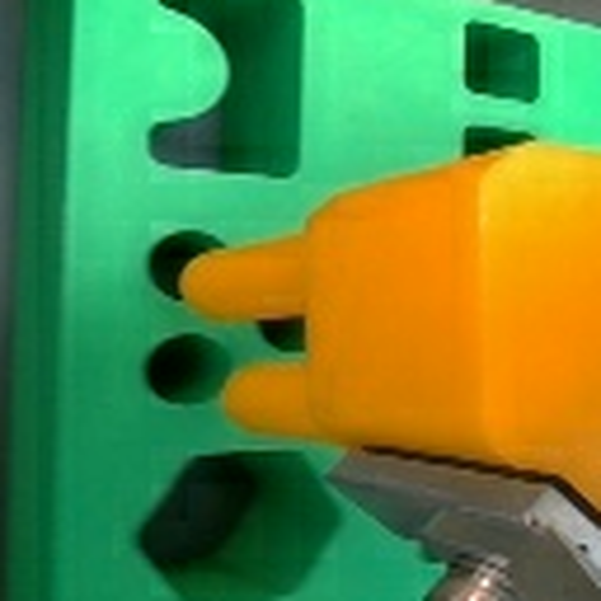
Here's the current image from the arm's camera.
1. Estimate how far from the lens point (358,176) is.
249 mm
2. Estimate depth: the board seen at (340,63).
248 mm
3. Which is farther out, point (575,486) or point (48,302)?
point (48,302)
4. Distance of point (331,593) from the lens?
240 mm
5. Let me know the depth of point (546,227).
114 mm
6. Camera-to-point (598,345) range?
116 mm
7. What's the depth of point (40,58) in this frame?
243 mm
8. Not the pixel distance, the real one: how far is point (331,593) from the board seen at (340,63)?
177 mm
